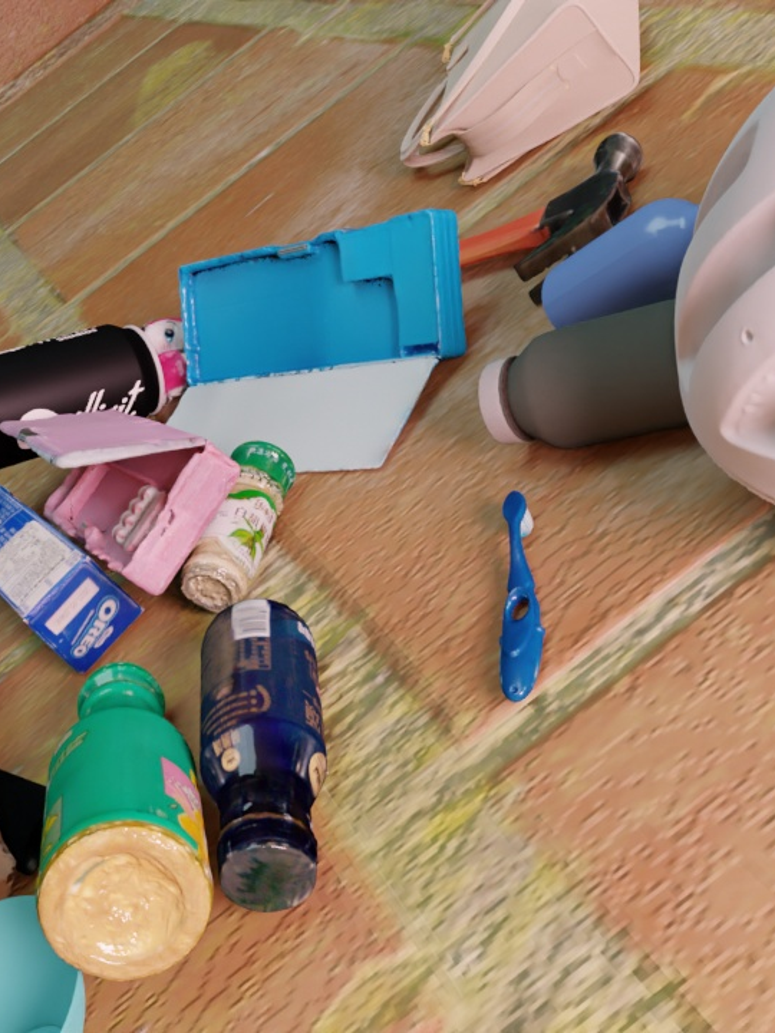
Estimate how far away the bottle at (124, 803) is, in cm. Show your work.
Edge pixels: (124, 662), (124, 981)
Actual size ≈ 14.3 cm
Size in the image = 981 − 662 = 319 px
Focal length ≈ 1320 px
Distance = focal length × actual size ÷ size in the image = 1320 × 14.3 ÷ 319 = 59.2 cm
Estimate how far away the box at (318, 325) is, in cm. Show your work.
Edge pixels: (185, 340), (466, 340)
Actual size ≈ 18.5 cm
Size in the image = 466 − 185 = 281 px
Distance = focal length × actual size ÷ size in the image = 1320 × 18.5 ÷ 281 = 86.9 cm
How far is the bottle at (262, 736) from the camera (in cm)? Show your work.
Edge pixels: (262, 599), (262, 912)
Actual size ≈ 13.8 cm
Size in the image = 912 − 599 = 313 px
Distance = focal length × actual size ÷ size in the image = 1320 × 13.8 ÷ 313 = 58.2 cm
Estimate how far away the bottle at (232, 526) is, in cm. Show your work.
Edge pixels: (273, 444), (203, 609)
Actual size ≈ 10.3 cm
Size in the image = √((273 − 203)² + (609 − 444)²) = 179 px
Distance = focal length × actual size ÷ size in the image = 1320 × 10.3 ÷ 179 = 76.0 cm
